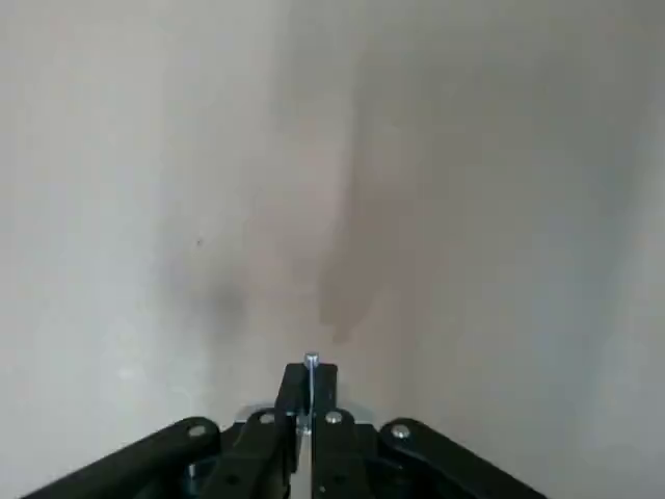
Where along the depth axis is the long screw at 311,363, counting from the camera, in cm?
14.9 centimeters
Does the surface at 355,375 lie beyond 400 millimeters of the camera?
no
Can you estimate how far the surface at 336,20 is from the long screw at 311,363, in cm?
15.5 centimeters
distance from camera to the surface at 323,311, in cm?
21.0 centimeters
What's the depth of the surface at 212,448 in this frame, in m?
0.101 meters
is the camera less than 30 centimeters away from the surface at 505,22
yes
